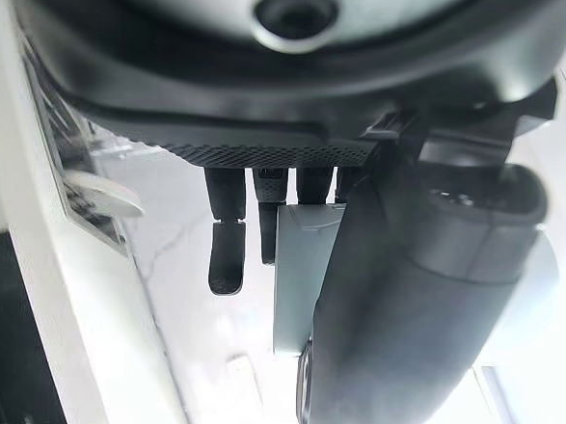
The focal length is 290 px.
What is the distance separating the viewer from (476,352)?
0.06m

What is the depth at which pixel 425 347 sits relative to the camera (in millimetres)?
63

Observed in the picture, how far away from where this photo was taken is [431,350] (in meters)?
0.06

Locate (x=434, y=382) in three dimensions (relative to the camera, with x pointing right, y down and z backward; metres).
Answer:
(0.036, 0.040, -0.067)

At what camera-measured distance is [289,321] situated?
0.397 ft

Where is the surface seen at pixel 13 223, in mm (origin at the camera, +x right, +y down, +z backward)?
(-328, 14, -368)

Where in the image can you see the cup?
(304, 270)

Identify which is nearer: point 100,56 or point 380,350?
point 100,56

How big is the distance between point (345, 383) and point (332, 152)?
0.209ft

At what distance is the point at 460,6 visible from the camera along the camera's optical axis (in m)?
0.04

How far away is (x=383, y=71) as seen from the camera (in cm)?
4.6

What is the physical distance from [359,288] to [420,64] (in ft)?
0.15

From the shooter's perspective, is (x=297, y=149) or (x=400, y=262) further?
(x=297, y=149)

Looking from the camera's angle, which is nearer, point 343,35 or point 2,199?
point 343,35

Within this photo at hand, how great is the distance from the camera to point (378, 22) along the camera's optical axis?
0.04 meters

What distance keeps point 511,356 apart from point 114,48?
15.2 cm

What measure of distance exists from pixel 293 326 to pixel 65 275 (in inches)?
14.41

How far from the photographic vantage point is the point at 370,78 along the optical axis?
0.05m
